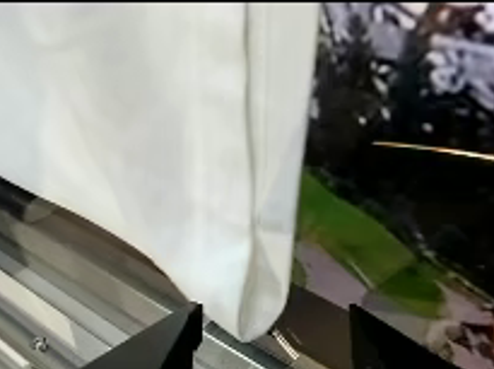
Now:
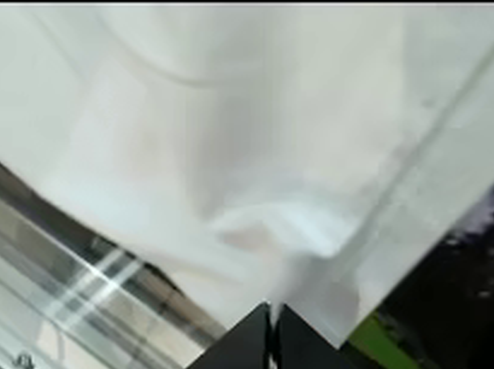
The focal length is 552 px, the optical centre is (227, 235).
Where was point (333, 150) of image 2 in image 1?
[208, 56]
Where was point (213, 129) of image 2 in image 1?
[122, 78]
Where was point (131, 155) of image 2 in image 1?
[86, 135]
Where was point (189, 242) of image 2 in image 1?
[150, 209]
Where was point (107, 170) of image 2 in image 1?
[77, 158]
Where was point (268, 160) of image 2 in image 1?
[171, 92]
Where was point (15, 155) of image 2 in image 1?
[21, 171]
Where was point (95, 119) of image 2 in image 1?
[52, 109]
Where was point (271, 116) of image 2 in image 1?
[153, 43]
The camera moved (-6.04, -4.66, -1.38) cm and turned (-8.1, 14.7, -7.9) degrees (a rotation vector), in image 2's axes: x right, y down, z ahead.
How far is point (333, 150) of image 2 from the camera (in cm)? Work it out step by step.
In image 1: (208, 56)
Lens distortion: small
With the camera's turn undone = (208, 56) rotated by (8.1, -14.7, 7.9) degrees = (90, -56)
Disparity in x = 90 - 333 = -243 px
Pixels from centre = 90 - 227 = -137 px
Depth = (focal length · move right - pixels from centre · move ahead) / disparity = (552 · (-6.04) - (-137) · (-1.38)) / (-243) = (-3334.08 - 189.06) / (-243) = -3523.14 / (-243) = 14.5 cm
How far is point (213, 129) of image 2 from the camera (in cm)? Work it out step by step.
In image 1: (122, 78)
Lens distortion: small
With the camera's turn undone = (122, 78) rotated by (8.1, -14.7, 7.9) degrees = (-14, -54)
Disparity in x = -14 - 213 = -227 px
Pixels from centre = -14 - 227 = -241 px
Depth = (focal length · move right - pixels from centre · move ahead) / disparity = (552 · (-6.04) - (-241) · (-1.38)) / (-227) = (-3334.08 - 332.58) / (-227) = -3666.66 / (-227) = 16.2 cm
